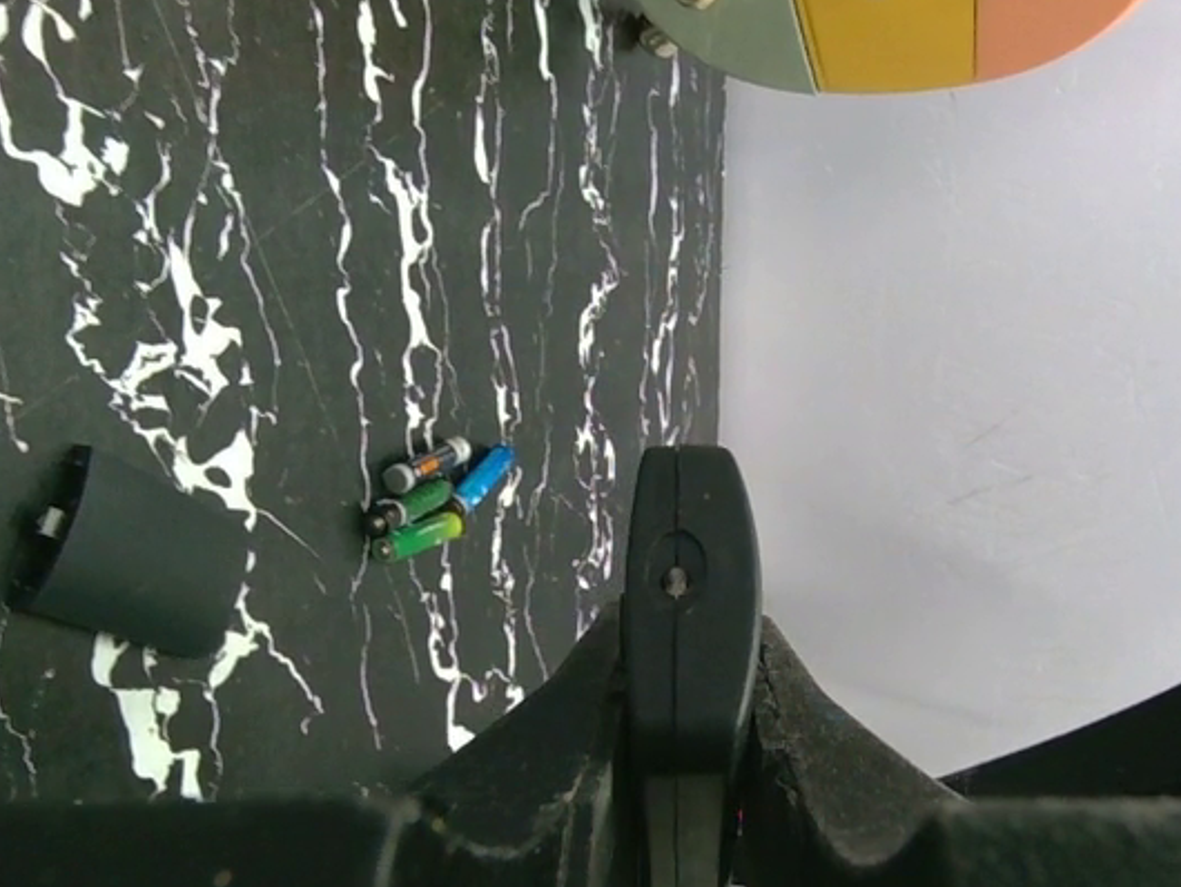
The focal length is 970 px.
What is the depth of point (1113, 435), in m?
0.709
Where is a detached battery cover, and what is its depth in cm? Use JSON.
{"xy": [130, 567], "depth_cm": 22.4}
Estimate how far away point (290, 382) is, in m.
0.279
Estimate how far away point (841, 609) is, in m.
0.800
